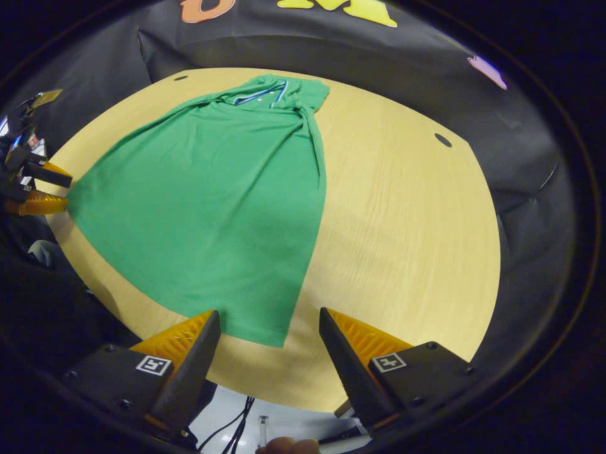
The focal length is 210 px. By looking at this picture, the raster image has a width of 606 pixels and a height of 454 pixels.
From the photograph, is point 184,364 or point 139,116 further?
point 139,116

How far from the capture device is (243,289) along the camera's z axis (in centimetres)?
15.7

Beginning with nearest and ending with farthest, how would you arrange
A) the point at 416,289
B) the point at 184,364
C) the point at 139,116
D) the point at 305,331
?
the point at 184,364, the point at 305,331, the point at 416,289, the point at 139,116

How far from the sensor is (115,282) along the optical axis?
5.38 inches

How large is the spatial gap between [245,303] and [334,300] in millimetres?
76

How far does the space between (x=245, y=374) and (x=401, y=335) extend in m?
0.150

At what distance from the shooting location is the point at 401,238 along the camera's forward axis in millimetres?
206

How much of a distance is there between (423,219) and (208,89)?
1.774ft

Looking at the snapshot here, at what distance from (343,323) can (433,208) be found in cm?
22.2

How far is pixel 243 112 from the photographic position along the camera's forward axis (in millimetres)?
283

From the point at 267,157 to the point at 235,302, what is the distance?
0.611ft

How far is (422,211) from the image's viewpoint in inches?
9.16

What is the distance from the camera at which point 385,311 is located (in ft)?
0.543

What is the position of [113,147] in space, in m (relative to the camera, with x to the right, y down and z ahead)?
(-0.318, -0.168, 0.206)

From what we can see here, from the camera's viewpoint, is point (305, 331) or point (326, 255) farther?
point (326, 255)

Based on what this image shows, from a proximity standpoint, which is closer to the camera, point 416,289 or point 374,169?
point 416,289

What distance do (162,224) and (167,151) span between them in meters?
0.139

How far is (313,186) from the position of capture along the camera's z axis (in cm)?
22.0

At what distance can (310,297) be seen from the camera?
6.43 inches

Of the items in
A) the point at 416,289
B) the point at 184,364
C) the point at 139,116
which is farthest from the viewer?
the point at 139,116

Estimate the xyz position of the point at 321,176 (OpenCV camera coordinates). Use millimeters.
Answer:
(23, -65, 227)

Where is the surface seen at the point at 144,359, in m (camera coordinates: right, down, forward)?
(-0.067, 0.069, 0.050)

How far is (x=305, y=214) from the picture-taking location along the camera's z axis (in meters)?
0.201
